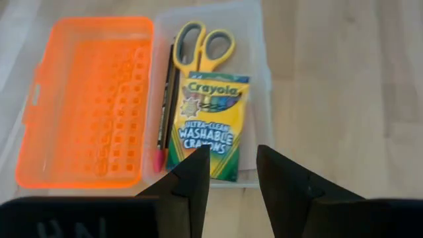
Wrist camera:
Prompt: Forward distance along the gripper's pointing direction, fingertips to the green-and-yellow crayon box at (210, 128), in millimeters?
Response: 98 millimeters

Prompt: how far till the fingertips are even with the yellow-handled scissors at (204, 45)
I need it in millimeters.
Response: 193 millimeters

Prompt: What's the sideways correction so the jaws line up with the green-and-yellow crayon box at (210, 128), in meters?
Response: 0.013 meters left

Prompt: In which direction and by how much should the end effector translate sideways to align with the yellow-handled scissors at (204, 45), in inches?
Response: 0.9 inches left

